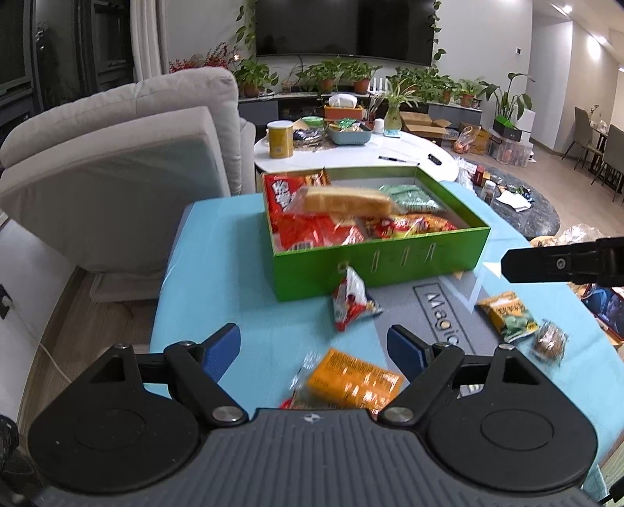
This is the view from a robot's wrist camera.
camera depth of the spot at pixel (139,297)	78.2 cm
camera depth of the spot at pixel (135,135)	37.9 cm
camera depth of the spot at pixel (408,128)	199.0 cm
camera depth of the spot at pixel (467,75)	218.7 cm
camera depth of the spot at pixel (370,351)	27.4 cm
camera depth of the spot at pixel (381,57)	203.2 cm
